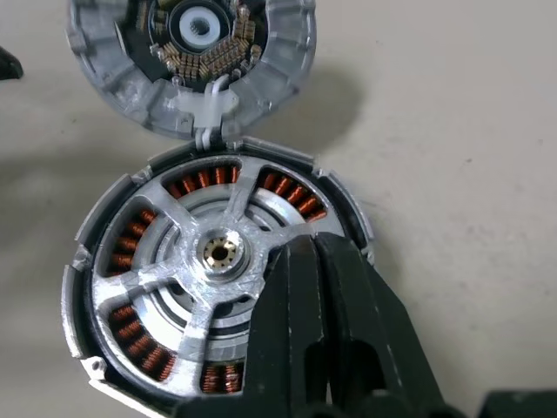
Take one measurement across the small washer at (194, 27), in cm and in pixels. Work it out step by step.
Actual size ~ 1.5 cm
Opposite edges: (179, 27), (219, 27)
Size in pixels = 219 - 179 = 40 px
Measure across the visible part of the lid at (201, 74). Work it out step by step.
Actual size ~ 8.0 cm
Opposite edges: (86, 74), (306, 74)
Size in pixels = 306 - 86 = 220 px
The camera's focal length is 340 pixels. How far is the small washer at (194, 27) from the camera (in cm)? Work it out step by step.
Depth = focal length * actual size / size in pixels = 340 * 1.5 / 40 = 12.8 cm
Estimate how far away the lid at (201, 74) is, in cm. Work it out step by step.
Depth = focal length * actual size / size in pixels = 340 * 8.0 / 220 = 12.4 cm
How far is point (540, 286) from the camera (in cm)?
13.0
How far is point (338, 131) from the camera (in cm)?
17.0
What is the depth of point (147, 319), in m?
0.103
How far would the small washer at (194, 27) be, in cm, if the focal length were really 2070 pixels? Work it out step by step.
Depth = focal length * actual size / size in pixels = 2070 * 1.5 / 40 = 77.6 cm
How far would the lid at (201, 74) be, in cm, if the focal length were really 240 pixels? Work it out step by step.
Depth = focal length * actual size / size in pixels = 240 * 8.0 / 220 = 8.7 cm
